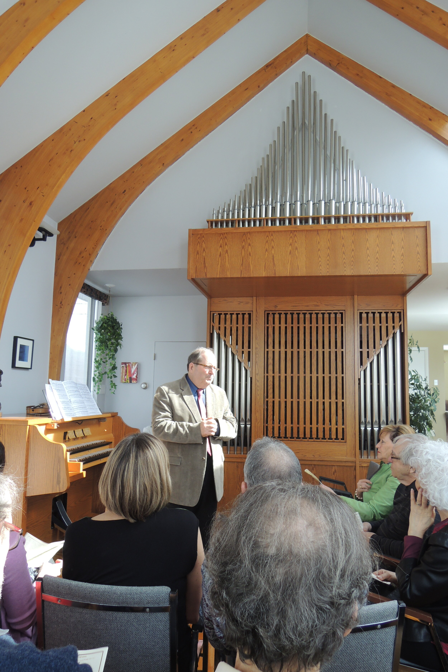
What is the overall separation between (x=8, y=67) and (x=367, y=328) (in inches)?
147

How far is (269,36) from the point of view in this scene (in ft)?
15.3

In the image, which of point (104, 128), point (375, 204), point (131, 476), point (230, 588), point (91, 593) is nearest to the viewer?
point (230, 588)

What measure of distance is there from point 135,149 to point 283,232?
1.78 meters

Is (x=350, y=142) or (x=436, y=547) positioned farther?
(x=350, y=142)

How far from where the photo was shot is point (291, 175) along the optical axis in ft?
15.7

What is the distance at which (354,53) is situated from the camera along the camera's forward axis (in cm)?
475

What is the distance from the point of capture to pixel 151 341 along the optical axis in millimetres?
6105

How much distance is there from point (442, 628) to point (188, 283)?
14.6 ft

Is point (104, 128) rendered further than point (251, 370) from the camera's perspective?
No

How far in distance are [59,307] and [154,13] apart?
278 cm

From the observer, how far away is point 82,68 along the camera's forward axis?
11.2ft

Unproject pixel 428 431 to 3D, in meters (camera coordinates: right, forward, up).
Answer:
(3.00, 6.85, -1.40)

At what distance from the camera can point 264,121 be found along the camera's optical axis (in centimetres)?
513

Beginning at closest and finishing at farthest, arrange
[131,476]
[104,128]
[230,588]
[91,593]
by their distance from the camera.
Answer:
[230,588], [91,593], [131,476], [104,128]

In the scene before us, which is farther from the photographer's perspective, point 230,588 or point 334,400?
point 334,400

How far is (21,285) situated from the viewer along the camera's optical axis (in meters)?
4.30

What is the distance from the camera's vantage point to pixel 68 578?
144 cm

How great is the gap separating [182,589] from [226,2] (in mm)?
4307

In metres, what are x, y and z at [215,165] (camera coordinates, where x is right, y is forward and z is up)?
(-0.09, 5.14, 1.88)

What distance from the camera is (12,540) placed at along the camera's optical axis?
1376 mm

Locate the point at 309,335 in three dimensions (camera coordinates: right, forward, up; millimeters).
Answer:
(888, 4871, 3)

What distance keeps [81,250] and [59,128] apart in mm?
1428
